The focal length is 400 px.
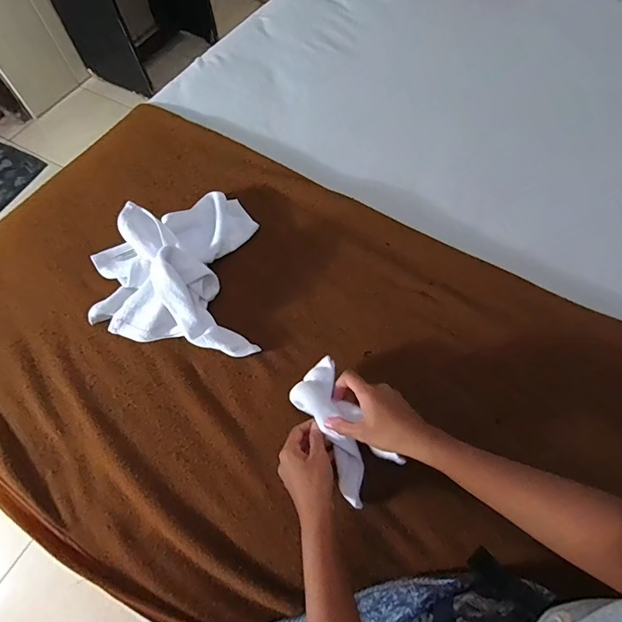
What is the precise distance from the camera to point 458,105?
101.9 cm

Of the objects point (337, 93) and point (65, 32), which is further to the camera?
point (65, 32)

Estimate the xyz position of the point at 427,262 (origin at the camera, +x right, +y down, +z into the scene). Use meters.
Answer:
(0.189, -0.078, 0.641)

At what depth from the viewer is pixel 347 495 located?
19.49 inches

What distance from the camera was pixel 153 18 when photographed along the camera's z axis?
174.8 cm

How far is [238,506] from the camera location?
513 millimetres

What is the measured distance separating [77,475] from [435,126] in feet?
3.449

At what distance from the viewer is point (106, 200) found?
71.7 centimetres

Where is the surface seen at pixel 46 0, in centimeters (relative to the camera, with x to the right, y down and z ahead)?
(-105.7, -123.7, 157.7)

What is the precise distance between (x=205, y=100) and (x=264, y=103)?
127mm

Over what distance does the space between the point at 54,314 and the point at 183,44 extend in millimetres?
1722

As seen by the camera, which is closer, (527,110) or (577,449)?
(577,449)

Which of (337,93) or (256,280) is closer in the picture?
(256,280)

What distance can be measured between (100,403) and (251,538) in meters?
0.277

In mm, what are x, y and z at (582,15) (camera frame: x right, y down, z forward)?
(700, -760, 1019)

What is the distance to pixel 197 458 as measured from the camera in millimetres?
530

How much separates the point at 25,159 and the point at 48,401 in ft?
5.057

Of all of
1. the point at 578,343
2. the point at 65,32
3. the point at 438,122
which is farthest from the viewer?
the point at 65,32

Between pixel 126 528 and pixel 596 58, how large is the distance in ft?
4.659

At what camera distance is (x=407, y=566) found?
50.8 cm

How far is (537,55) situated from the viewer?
3.380 feet

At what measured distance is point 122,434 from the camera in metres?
0.541

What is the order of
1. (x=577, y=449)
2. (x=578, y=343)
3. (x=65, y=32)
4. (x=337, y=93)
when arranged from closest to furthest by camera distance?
1. (x=577, y=449)
2. (x=578, y=343)
3. (x=337, y=93)
4. (x=65, y=32)
